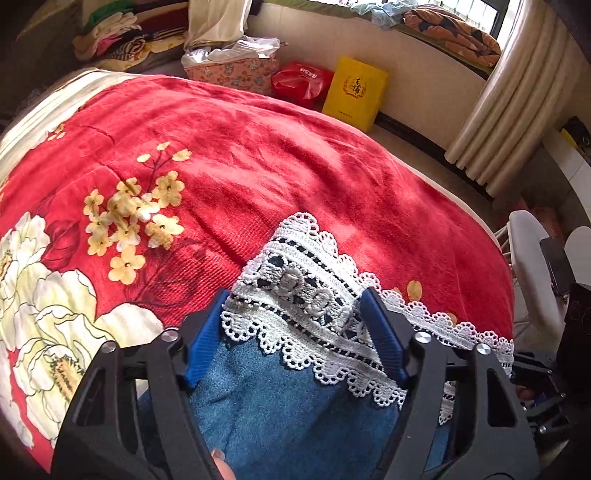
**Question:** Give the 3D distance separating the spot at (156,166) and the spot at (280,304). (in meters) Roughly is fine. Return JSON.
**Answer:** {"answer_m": 0.15}

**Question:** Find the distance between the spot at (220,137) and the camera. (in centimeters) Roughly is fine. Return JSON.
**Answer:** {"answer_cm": 18}

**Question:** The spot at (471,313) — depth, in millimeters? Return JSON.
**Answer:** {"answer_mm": 135}

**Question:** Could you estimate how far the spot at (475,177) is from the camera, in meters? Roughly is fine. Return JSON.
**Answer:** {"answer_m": 0.92}

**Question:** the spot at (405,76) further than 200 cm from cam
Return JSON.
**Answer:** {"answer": false}

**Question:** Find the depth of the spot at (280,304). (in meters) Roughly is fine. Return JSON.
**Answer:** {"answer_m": 0.10}

